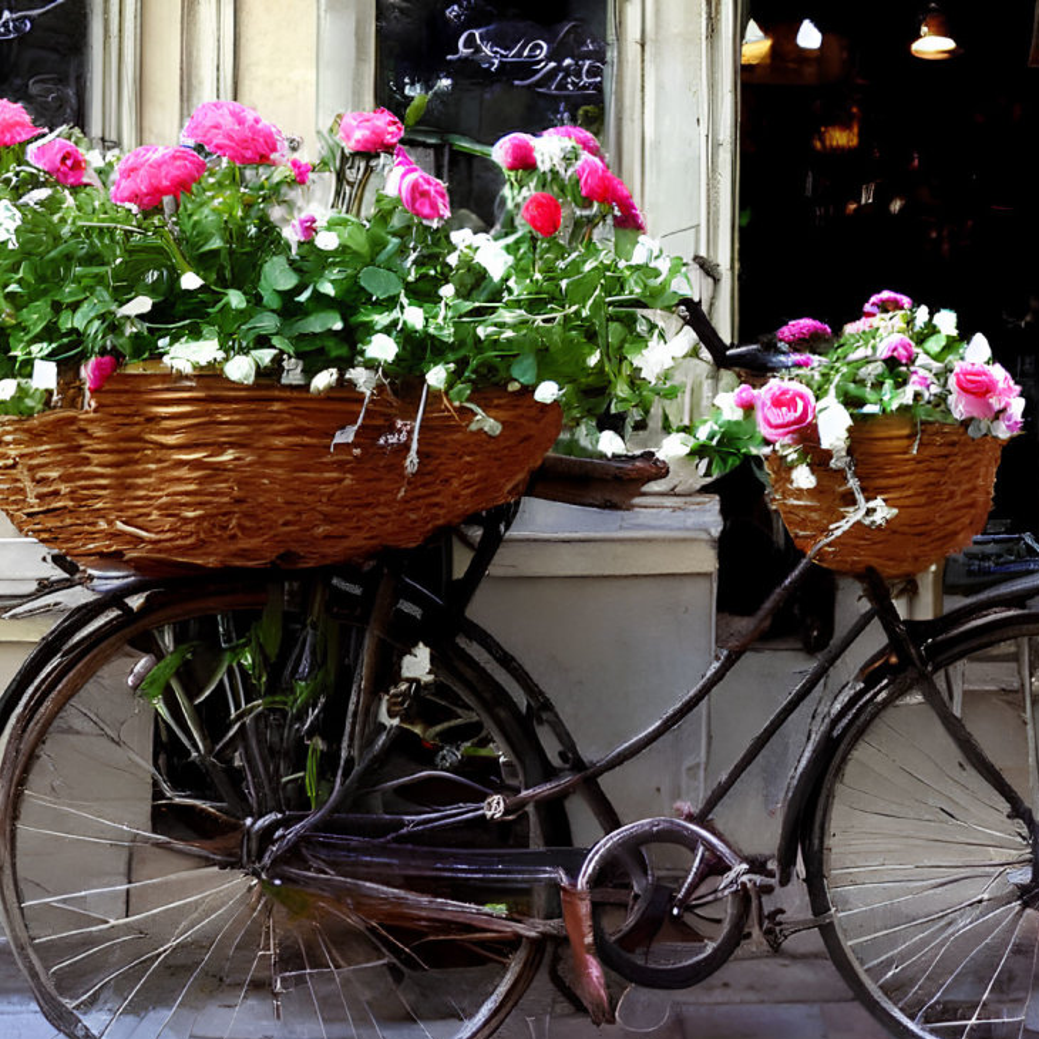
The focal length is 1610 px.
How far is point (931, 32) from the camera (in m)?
6.742
